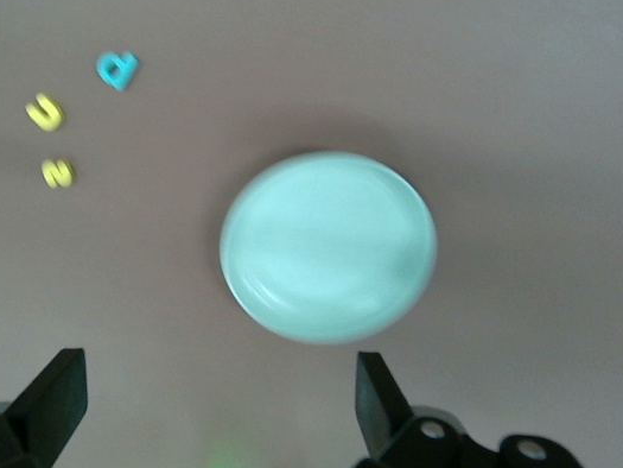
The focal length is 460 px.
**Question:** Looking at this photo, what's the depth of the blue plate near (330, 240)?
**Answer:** Approximately 44.8 centimeters.

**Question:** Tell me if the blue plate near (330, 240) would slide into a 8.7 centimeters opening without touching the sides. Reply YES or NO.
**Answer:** NO.

